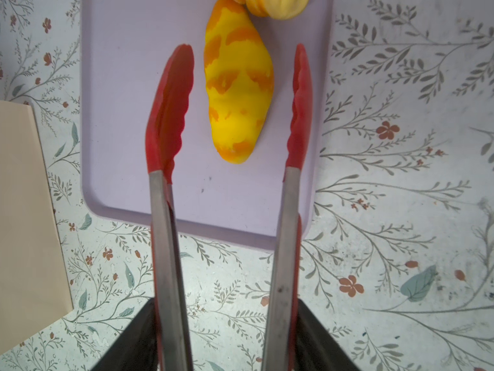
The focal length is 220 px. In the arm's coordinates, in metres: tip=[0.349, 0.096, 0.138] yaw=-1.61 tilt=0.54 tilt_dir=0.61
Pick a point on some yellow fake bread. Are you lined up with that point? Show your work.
Yellow fake bread: at (238, 90)
Spot straight below the gripper: (266, 238)
Error right in the picture ≈ -0.017 m
Error up in the picture ≈ 0.118 m
Picture right, in the arm's axes = (cos(yaw), sin(yaw)) = (cos(-1.61), sin(-1.61)) = (-0.039, -0.999)
Picture up, in the arm's axes = (-sin(yaw), cos(yaw)) = (0.999, -0.039)
Move = error right · picture right + error up · picture up = -0.017 · (-0.039, -0.999) + 0.118 · (0.999, -0.039) = (0.119, 0.012) m
Goal = tip + move = (0.349, 0.096) + (0.119, 0.012) = (0.468, 0.108) m
Length of the move = √(0.119² + 0.012²) = 0.120 m
Lined up (within 0.02 m)? 0.120 ≥ 0.02, so no
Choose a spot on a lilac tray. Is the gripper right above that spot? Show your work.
Lilac tray: at (126, 133)
Spot straight below the gripper: (266, 238)
Error right in the picture ≈ -0.163 m
Error up in the picture ≈ 0.102 m
Picture right, in the arm's axes = (cos(yaw), sin(yaw)) = (cos(-1.61), sin(-1.61)) = (-0.039, -0.999)
Picture up, in the arm's axes = (-sin(yaw), cos(yaw)) = (0.999, -0.039)
Move = error right · picture right + error up · picture up = -0.163 · (-0.039, -0.999) + 0.102 · (0.999, -0.039) = (0.108, 0.159) m
Goal = tip + move = (0.349, 0.096) + (0.108, 0.159) = (0.457, 0.255) m
Length of the move = √(0.108² + 0.159²) = 0.192 m
Lined up (within 0.02 m)? 0.192 ≥ 0.02, so no
